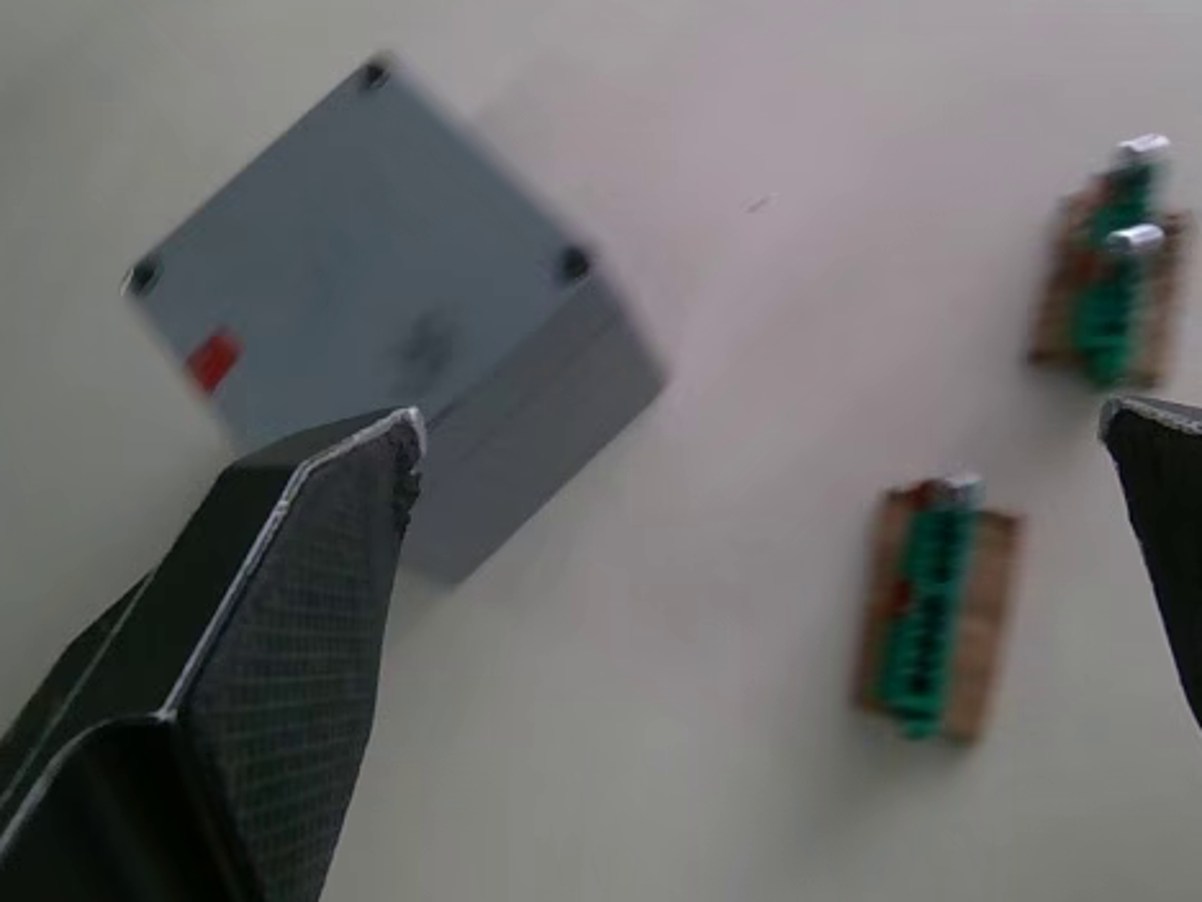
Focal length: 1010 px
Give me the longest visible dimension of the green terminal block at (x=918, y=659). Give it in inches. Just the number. 1.8
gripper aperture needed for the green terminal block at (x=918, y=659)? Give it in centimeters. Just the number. 1.2
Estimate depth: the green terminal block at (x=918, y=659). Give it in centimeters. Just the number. 18.5
